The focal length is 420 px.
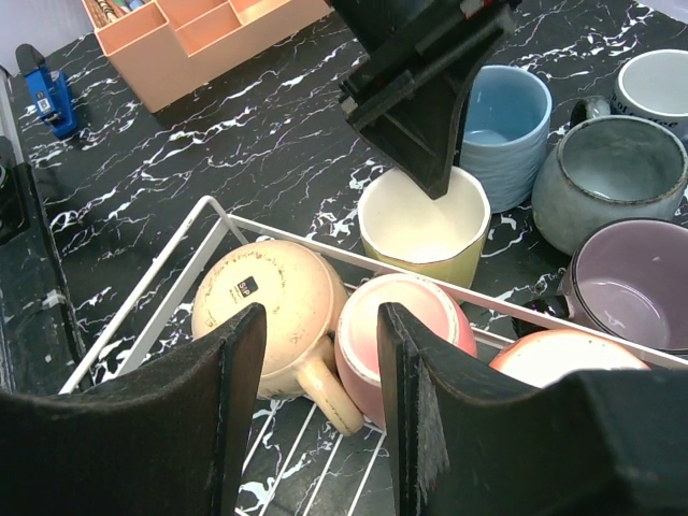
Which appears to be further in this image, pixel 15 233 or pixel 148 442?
pixel 15 233

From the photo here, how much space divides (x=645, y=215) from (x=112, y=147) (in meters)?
0.578

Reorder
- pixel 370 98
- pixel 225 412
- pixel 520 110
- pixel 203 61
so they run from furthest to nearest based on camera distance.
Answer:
pixel 203 61 → pixel 520 110 → pixel 370 98 → pixel 225 412

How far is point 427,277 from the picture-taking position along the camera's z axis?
25.5 cm

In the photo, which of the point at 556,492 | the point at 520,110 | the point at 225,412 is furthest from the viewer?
the point at 520,110

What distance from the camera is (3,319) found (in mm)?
449

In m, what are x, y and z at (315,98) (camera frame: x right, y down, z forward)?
(-0.035, -0.196, 0.505)

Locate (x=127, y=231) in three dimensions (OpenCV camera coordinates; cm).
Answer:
(-24.3, -3.4, 46.9)

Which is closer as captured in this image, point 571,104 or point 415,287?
point 415,287

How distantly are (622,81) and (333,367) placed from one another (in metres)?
0.302

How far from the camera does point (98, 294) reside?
0.437 meters

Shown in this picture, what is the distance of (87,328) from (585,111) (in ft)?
1.608

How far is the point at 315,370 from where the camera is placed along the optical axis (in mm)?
239

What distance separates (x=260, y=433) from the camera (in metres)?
0.336

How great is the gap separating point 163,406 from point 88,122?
0.645 metres

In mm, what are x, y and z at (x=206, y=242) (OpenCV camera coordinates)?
(-98, -14, 301)

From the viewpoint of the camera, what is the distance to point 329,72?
52.2cm

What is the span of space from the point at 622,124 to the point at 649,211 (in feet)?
0.244

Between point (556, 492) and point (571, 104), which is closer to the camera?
point (556, 492)

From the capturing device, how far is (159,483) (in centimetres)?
6.8

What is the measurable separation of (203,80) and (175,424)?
57.8 cm

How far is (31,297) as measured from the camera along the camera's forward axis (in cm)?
45.7

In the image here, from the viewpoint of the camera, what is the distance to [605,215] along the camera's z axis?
0.280 metres
